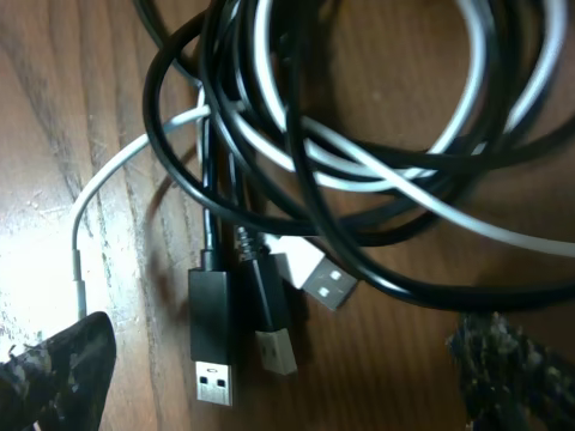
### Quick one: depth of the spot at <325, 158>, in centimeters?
11.6 centimeters, roughly.

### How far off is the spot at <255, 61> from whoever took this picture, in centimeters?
Looks like 11.2 centimeters.

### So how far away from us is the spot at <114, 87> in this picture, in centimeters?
Somewhere near 12.5 centimeters.

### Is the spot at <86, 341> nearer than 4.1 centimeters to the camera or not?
No

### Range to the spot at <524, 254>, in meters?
Depth: 0.125 meters.

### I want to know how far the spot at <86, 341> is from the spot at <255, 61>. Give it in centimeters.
~8.4 centimeters

